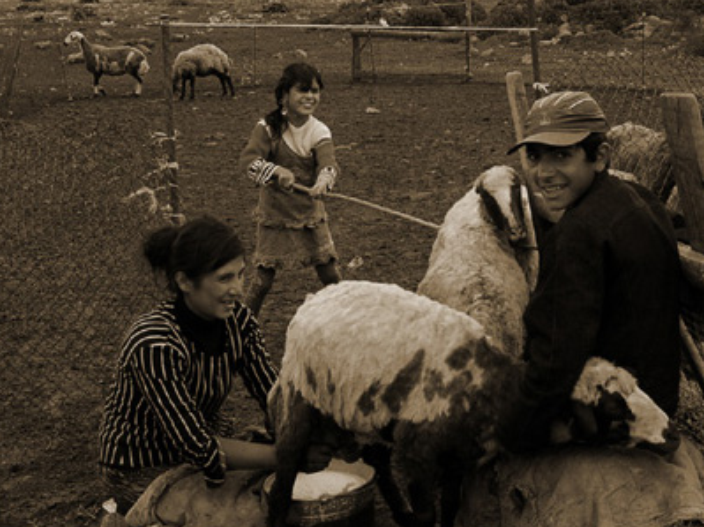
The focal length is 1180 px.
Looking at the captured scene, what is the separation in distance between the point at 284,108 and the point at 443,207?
4007mm

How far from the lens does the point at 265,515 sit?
4733mm

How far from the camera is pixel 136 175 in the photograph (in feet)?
35.7

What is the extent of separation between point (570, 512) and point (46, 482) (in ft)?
8.84

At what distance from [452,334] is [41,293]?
15.0 ft

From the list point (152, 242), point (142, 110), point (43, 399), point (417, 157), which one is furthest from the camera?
point (142, 110)

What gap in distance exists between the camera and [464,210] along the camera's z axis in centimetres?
578

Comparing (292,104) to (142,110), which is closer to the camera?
(292,104)

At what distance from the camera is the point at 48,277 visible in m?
8.21

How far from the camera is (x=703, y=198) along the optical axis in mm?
4113

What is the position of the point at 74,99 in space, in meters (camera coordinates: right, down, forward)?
(-3.79, -2.28, 16.79)

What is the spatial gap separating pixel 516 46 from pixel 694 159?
16146mm

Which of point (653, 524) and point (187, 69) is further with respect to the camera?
point (187, 69)

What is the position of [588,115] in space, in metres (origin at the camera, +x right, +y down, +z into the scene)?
(0.78, -0.49, 3.85)

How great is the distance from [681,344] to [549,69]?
12803mm

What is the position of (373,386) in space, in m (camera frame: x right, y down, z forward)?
(0.08, 0.44, 4.23)

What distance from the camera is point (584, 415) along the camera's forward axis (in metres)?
3.83

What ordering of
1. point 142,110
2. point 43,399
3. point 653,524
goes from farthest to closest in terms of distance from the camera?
1. point 142,110
2. point 43,399
3. point 653,524

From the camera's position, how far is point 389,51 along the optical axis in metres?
20.6

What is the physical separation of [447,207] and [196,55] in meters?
6.96

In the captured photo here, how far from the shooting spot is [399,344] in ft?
13.8

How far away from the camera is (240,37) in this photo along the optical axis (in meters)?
23.5
